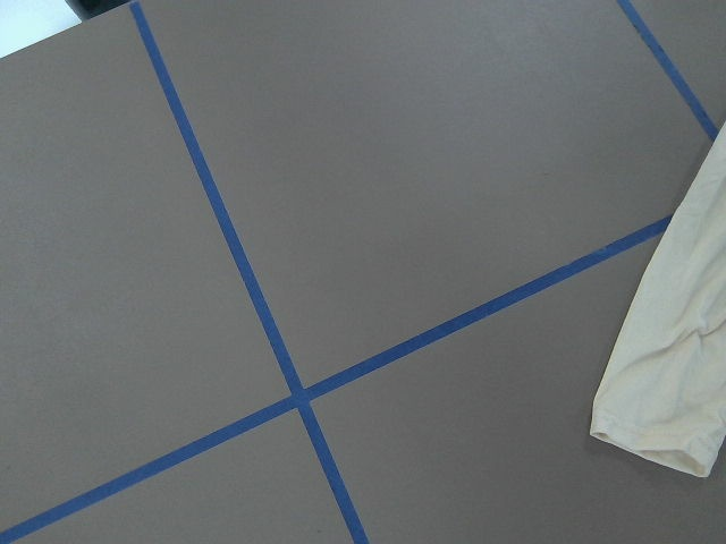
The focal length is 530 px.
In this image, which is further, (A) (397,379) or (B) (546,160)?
(B) (546,160)

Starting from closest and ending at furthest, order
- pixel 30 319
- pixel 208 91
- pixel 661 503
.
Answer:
pixel 661 503, pixel 30 319, pixel 208 91

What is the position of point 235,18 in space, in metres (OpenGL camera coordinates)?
(-0.118, 0.236, -0.484)

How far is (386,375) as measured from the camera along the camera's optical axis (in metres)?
0.408

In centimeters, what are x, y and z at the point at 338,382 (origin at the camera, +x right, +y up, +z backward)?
(-1.9, -8.3, -40.9)

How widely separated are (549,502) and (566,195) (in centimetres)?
23.9

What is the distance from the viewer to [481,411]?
0.399m

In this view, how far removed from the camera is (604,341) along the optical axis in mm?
407

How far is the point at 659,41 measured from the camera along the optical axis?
0.460 m

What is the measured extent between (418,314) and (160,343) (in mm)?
206

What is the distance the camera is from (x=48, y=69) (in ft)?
1.576

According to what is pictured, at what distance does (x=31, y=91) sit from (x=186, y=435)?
13.47 inches

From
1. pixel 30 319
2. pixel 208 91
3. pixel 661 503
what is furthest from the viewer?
pixel 208 91

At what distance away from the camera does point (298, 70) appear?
0.470 meters

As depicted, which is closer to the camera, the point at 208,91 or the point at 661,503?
the point at 661,503

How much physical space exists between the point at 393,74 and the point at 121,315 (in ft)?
1.009

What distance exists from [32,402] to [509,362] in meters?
0.376

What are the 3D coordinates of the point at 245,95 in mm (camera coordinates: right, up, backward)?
(-104, 159, -466)

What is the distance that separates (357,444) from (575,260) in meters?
0.225

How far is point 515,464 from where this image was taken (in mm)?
390

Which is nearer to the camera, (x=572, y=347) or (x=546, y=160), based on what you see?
(x=572, y=347)

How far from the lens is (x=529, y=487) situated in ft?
1.267

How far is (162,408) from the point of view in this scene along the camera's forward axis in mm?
410
